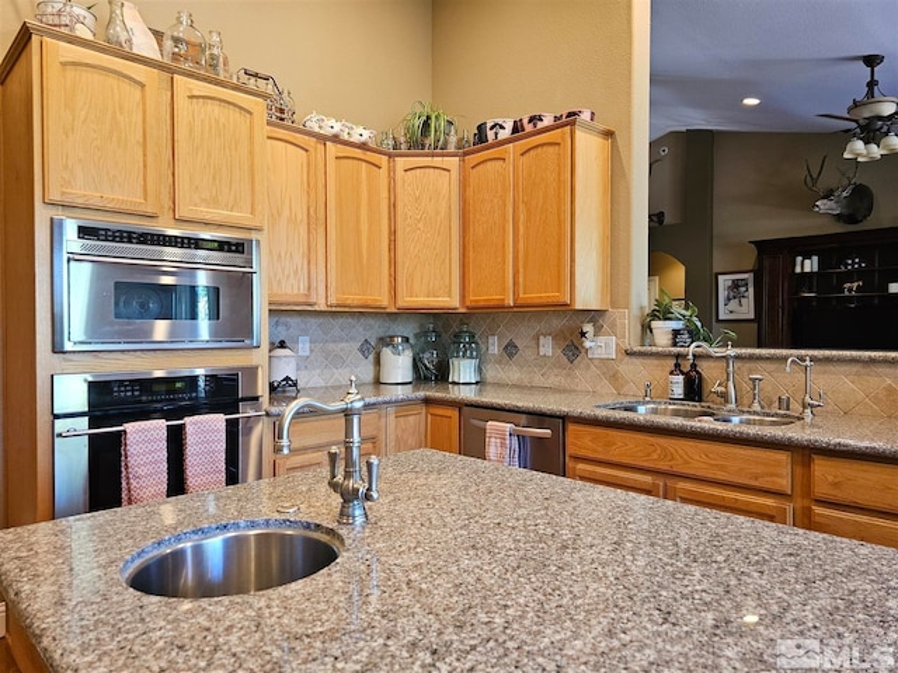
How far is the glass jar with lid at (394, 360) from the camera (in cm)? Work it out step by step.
Opposite edges: (396, 335), (396, 384)
Actual span ~ 30.4 cm
Span in pixels = 384 - 335 = 49 px
Focal length ~ 630 px
Depth = focal length * actual span / span in pixels = 630 * 30.4 / 49 = 390.9 cm
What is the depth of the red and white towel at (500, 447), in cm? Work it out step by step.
Opposite edges: (502, 422), (502, 463)
Actual span ~ 19.5 cm
Span in pixels = 463 - 422 = 41 px
Depth = focal length * actual span / span in pixels = 630 * 19.5 / 41 = 299.6 cm
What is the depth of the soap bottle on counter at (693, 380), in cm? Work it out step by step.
Opposite edges: (693, 358), (693, 402)
Actual span ~ 20.5 cm
Span in pixels = 402 - 358 = 44 px
Depth = focal length * actual span / span in pixels = 630 * 20.5 / 44 = 293.5 cm
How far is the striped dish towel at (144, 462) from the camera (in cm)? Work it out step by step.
Opposite edges: (144, 420), (144, 503)
Actual span ~ 31.3 cm
Span in pixels = 503 - 420 = 83 px
Depth = focal length * actual span / span in pixels = 630 * 31.3 / 83 = 237.6 cm
